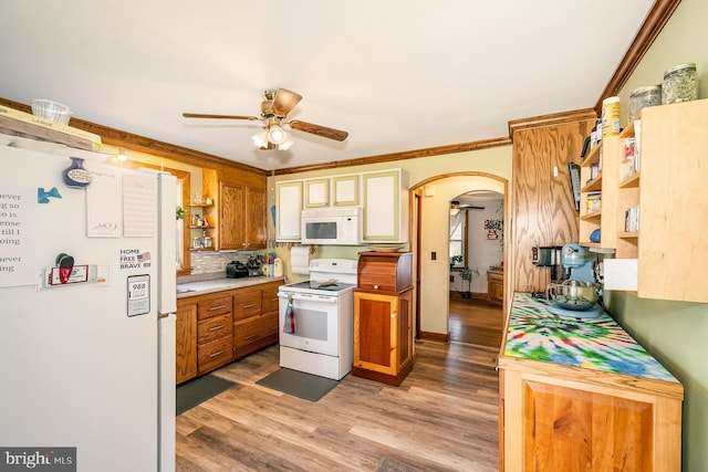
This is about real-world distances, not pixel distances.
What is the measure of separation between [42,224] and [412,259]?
3022 mm

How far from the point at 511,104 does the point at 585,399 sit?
6.63 ft

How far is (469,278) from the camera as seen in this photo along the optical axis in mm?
7223

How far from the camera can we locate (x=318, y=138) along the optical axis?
3062 millimetres

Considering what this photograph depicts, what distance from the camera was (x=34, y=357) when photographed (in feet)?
3.11

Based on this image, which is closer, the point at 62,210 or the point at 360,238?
the point at 62,210

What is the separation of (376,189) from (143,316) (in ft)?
8.60

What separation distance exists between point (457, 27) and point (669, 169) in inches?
41.9

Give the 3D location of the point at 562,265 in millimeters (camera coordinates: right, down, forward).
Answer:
(1488, 213, 2117)

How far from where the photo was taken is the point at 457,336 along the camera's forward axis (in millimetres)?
4410

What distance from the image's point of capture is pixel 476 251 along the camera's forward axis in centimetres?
739

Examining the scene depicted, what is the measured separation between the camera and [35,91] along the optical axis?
6.64ft

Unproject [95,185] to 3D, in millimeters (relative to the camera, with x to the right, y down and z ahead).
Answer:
(-937, -185, 1076)

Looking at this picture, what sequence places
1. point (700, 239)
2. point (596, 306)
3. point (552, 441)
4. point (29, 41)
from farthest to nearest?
point (596, 306)
point (29, 41)
point (552, 441)
point (700, 239)

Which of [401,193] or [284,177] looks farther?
[284,177]

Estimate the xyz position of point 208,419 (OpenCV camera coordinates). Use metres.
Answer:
(-1.17, 1.47, 2.38)

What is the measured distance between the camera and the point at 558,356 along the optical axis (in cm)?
124

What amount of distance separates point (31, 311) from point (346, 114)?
219 centimetres

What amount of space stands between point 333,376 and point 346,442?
35.6 inches

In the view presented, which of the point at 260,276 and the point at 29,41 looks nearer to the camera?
the point at 29,41

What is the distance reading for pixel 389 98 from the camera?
2188 mm

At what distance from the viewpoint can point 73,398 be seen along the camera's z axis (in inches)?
40.7

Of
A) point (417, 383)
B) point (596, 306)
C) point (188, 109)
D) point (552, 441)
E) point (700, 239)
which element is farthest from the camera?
point (417, 383)
